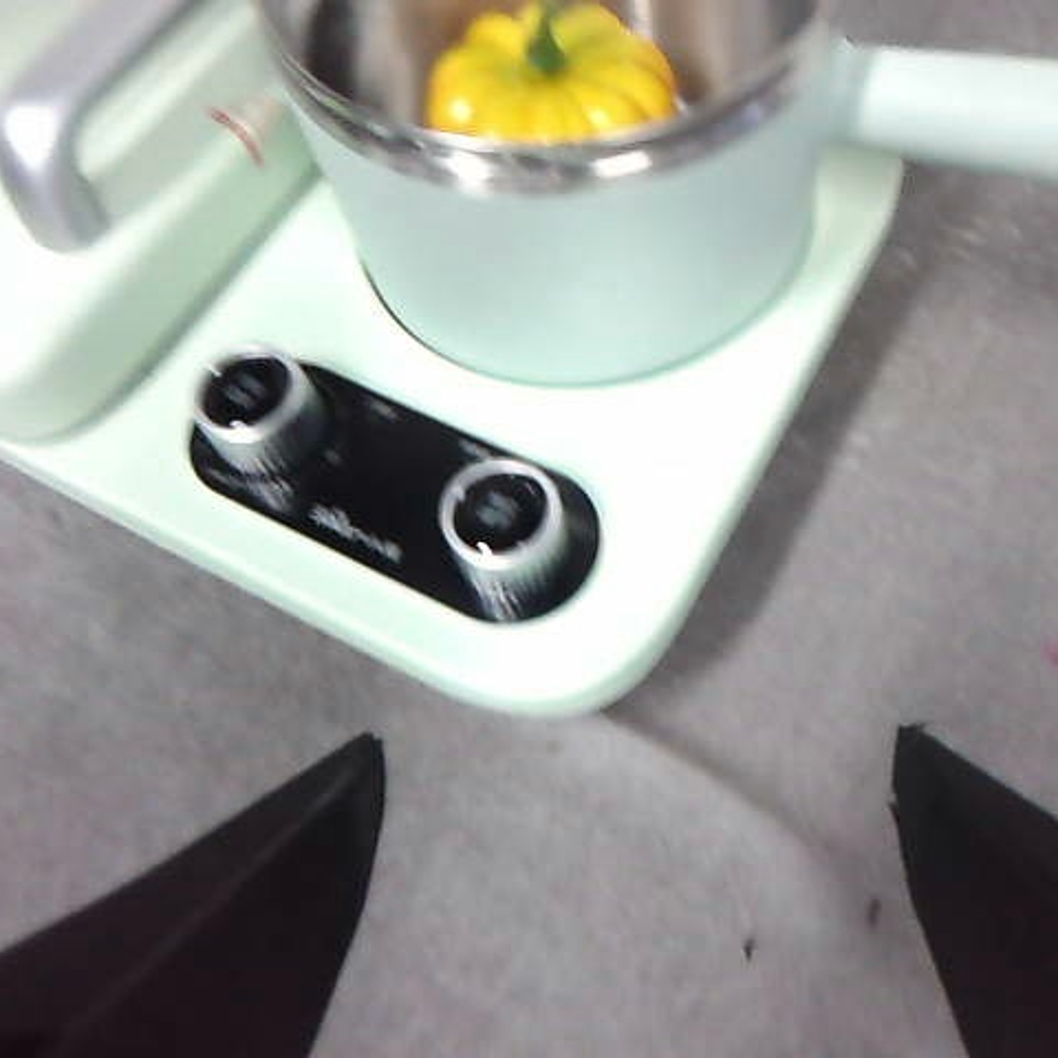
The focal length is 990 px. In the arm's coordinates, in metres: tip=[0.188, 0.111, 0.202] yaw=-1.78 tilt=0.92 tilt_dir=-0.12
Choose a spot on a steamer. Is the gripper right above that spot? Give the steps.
Steamer: pixel (574, 267)
Spot straight below the gripper: (703, 971)
Offset right in the picture ~ -0.023 m
Offset up in the picture ~ 0.153 m
Picture right, in the arm's axes = (cos(yaw), sin(yaw)) = (cos(-1.78), sin(-1.78)) = (-0.208, -0.978)
Picture up, in the arm's axes = (-sin(yaw), cos(yaw)) = (0.978, -0.208)
Move = offset right * picture right + offset up * picture up = -0.023 * (-0.208, -0.978) + 0.153 * (0.978, -0.208) = (0.154, -0.009) m
Target = tip + move = (0.188, 0.111) + (0.154, -0.009) = (0.342, 0.102) m
Length of the move = sqrt(0.154**2 + (-0.009)**2) = 0.154 m
Lined up (within 0.02 m)? 0.154 >= 0.02, so no
